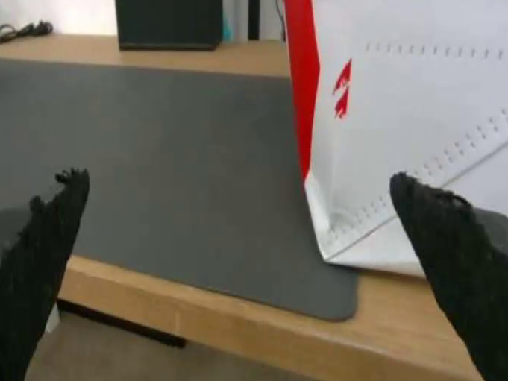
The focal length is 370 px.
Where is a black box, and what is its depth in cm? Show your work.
Pixel: (162, 16)
Edge pixels: (116, 16), (222, 16)
Size in the image = 222 - 116 = 106 px
Actual size ~ 21.4 cm
Depth = focal length * actual size / size in the image = 370 * 21.4 / 106 = 74.7 cm
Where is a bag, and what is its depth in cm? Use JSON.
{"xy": [426, 21], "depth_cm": 18.0}
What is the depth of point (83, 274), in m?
0.271
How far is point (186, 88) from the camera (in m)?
0.559
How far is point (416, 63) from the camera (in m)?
0.187
